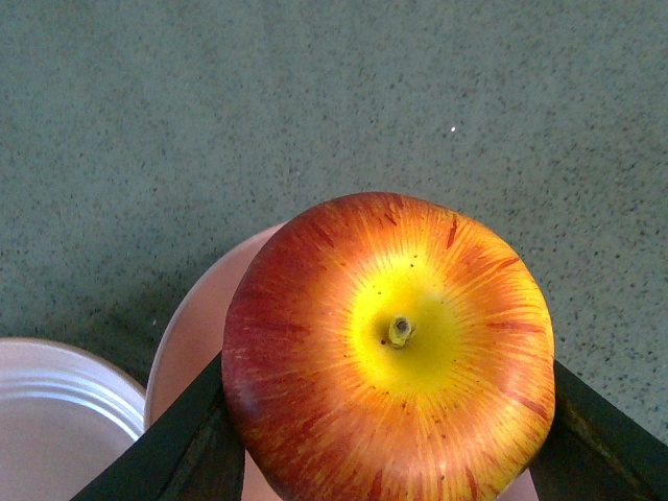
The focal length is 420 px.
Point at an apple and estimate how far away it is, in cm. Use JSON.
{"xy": [388, 350], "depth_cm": 7.5}
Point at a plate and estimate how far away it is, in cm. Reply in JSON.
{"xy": [52, 419], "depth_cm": 18.0}
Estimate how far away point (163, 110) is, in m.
0.268
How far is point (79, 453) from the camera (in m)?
0.174
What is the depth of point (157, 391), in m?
0.135
